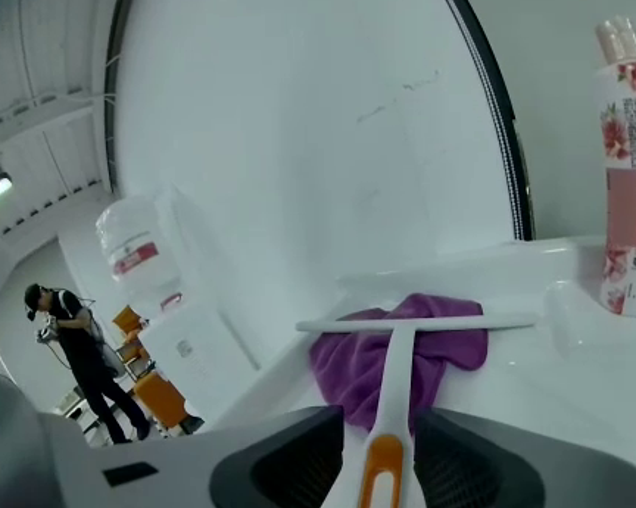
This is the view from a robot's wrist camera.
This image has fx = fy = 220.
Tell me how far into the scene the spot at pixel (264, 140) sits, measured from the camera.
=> about 38.7 centimeters
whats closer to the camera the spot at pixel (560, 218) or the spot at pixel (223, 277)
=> the spot at pixel (560, 218)
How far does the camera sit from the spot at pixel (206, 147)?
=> about 54.1 centimeters
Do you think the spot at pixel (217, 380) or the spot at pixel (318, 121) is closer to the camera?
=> the spot at pixel (318, 121)
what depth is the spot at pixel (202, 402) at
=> about 78.8 centimeters
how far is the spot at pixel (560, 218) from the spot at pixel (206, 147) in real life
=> about 74.3 centimeters
